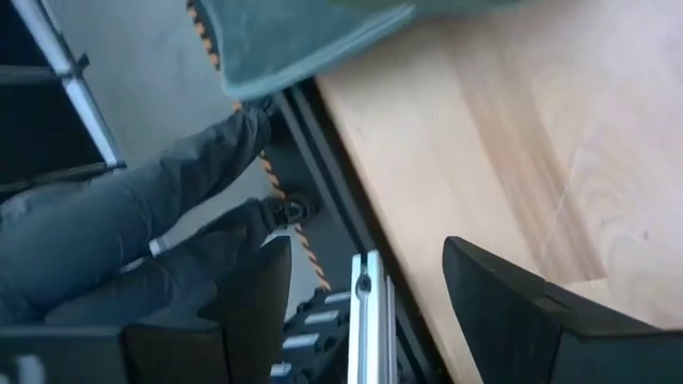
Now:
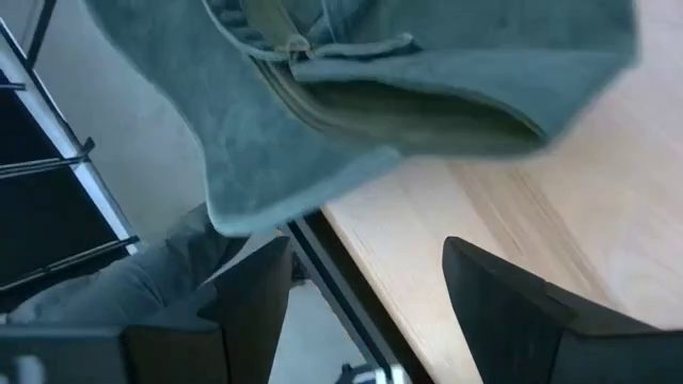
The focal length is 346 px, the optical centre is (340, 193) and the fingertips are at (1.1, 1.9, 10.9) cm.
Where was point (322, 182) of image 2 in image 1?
[339, 41]
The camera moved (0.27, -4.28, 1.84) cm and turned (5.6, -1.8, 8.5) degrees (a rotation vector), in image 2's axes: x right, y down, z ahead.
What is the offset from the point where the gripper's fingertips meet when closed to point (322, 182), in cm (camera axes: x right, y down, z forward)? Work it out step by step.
Match in image 1: (339, 41)
Lens distortion: small
With the camera's turn undone = (339, 41) rotated by (-5.6, 1.8, -8.5) degrees = (330, 81)
Disparity in y = 81 - 182 = -101 px
Pixels from centre = 81 - 193 = -112 px
Depth = (focal length · move down - pixels from centre · move ahead) / disparity = (346 · (-4.28) - (-112) · 1.84) / (-101) = (-1480.88 - (-206.08)) / (-101) = -1274.8 / (-101) = 12.6 cm
Right of the camera = (x - centre x) · depth / focal length = (322 - 340) · 12.6 / 346 = -0.7 cm
Down from the camera = (y - centre y) · depth / focal length = (182 - 193) · 12.6 / 346 = -0.4 cm
Offset = (right, down, depth) - fingertips = (-0.7, -0.4, 12.6) - (1.1, 1.9, 10.9) = (-1.8, -2.3, 1.7) cm
Between the fingers? no
